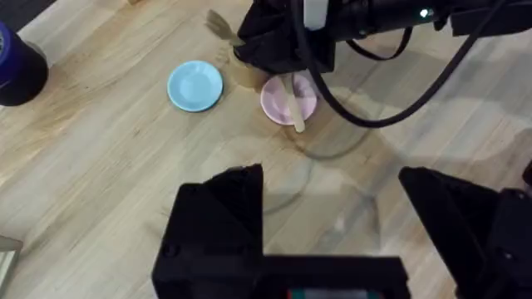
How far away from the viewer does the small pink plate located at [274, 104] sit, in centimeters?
43.5 cm.
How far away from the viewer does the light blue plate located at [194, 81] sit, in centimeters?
44.4 cm.
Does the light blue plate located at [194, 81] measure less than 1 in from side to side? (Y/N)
N.
